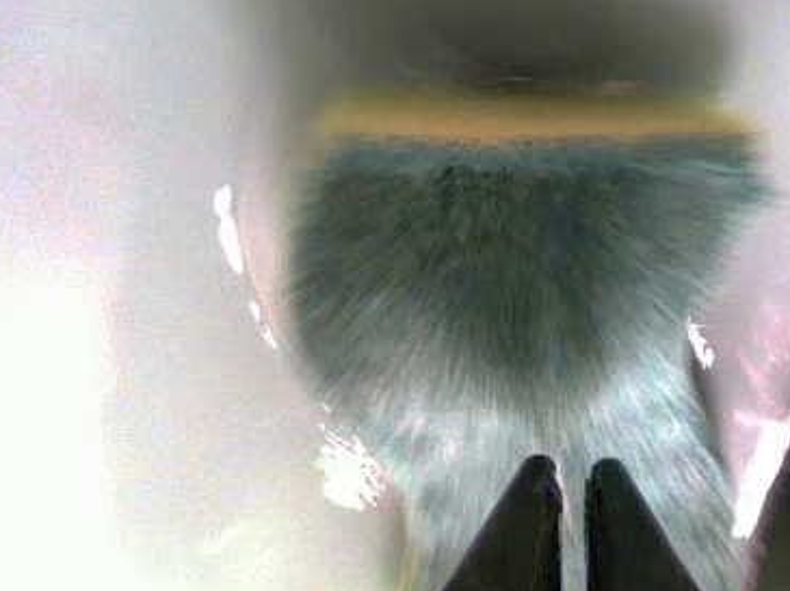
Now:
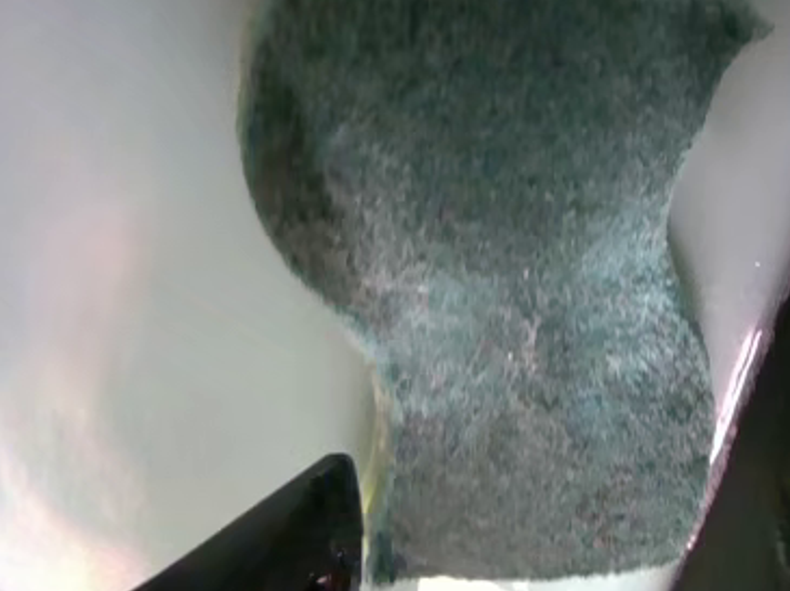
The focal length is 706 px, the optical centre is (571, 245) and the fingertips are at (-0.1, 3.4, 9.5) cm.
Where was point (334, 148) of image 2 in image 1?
[372, 314]
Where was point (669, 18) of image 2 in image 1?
[680, 188]
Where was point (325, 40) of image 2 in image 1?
[365, 223]
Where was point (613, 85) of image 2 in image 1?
[630, 248]
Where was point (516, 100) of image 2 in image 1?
[539, 265]
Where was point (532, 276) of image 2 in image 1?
[557, 412]
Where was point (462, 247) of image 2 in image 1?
[491, 391]
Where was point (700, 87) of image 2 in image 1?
[713, 245]
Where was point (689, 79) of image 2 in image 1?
[702, 238]
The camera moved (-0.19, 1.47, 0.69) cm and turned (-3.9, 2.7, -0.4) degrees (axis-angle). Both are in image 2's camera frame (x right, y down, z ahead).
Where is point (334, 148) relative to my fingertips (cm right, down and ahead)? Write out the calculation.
Match in image 1: (372, 314)
Lens distortion: small
With the camera's turn undone = (372, 314) rotated by (3.9, -2.7, 0.4) degrees = (336, 265)
Parallax in y = 265 − 148 = 117 px
Pixels from centre = 265 − 245 = 20 px
Depth = (focal length × move down − pixels from centre × move ahead) / parallax = (706 × 1.47 − 20 × 0.69) / 117 = (1037.82 − 13.8) / 117 = 1024.02 / 117 = 8.8 cm
Right of the camera = (x − centre x) × depth / focal length = (334 − 571) × 8.8 / 706 = -3.0 cm
Down from the camera = (y − centre y) × depth / focal length = (148 − 245) × 8.8 / 706 = -1.2 cm
Offset = (right, down, depth) − fingertips = (-3.0, -1.2, 8.8) − (-0.1, 3.4, 9.5) = (-2.9, -4.6, -0.7) cm
Would closing now pinch that exact spot? no
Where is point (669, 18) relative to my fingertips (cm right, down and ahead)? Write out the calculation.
Match in image 1: (680, 188)
Lens distortion: small
With the camera's turn undone = (680, 188) rotated by (3.9, -2.7, 0.4) degrees = (647, 140)
Parallax in y = 140 − 18 = 122 px
Pixels from centre = 140 − 245 = -105 px
Depth = (focal length × move down − pixels from centre × move ahead) / parallax = (706 × 1.47 − (-105) × 0.69) / 122 = (1037.82 − (-72.45)) / 122 = 1110.27 / 122 = 9.1 cm
Right of the camera = (x − centre x) × depth / focal length = (669 − 571) × 9.1 / 706 = 1.3 cm
Down from the camera = (y − centre y) × depth / focal length = (18 − 245) × 9.1 / 706 = -2.9 cm
Offset = (right, down, depth) − fingertips = (1.3, -2.9, 9.1) − (-0.1, 3.4, 9.5) = (1.4, -6.3, -0.4) cm
Would closing now pinch that exact spot? no
